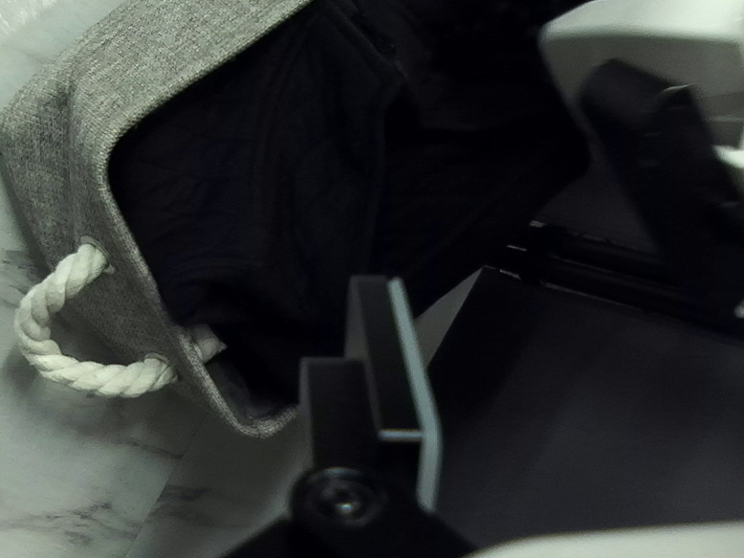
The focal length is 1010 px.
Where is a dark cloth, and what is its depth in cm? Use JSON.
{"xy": [361, 154], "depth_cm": 49.2}
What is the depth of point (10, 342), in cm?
57.3
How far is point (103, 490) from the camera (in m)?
0.629
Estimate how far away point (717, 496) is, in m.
0.606
